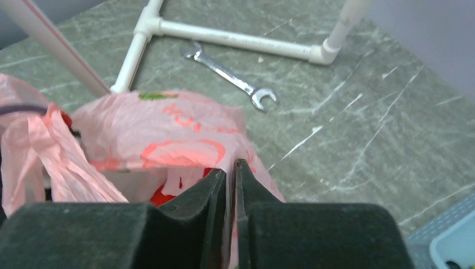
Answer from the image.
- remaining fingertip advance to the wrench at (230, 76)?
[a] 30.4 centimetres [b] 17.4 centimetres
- [a] 30.4 centimetres
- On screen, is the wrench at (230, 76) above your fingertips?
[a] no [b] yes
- [b] yes
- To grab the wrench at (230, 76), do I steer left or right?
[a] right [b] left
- [b] left
